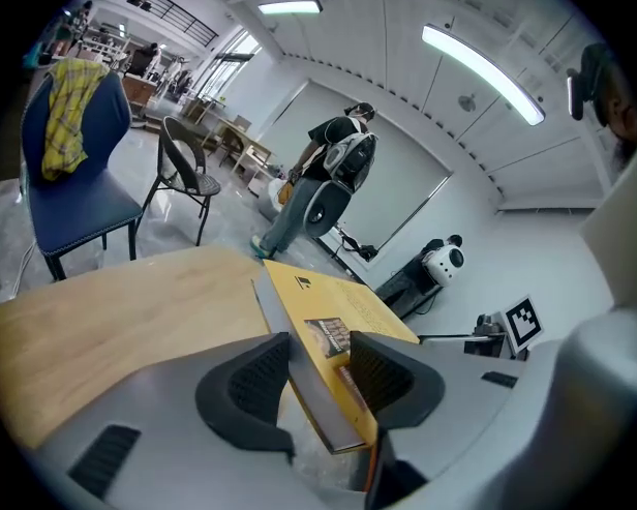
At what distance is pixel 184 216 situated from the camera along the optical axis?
104.0 centimetres

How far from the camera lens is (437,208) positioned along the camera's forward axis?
207.9 centimetres

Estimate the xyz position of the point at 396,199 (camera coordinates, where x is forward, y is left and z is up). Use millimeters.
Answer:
(2342, -1286, 928)

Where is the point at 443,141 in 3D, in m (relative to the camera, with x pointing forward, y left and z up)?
(1.761, -1.977, 1.830)

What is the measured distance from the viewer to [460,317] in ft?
4.422

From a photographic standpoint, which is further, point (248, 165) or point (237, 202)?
point (248, 165)

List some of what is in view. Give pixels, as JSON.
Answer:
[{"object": "book", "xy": [341, 311]}]

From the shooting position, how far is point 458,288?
65.35 inches

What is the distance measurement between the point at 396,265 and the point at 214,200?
2704mm

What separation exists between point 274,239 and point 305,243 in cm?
104.4

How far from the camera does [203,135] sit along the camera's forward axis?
2.352m

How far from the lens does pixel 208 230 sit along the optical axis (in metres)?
1.155

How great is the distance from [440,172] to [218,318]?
319.7 centimetres

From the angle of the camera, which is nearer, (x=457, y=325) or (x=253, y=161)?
(x=457, y=325)

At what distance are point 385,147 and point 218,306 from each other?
3055 millimetres

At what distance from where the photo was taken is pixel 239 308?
39.6 cm

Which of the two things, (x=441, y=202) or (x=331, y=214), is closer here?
(x=331, y=214)

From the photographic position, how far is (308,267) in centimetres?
186.8
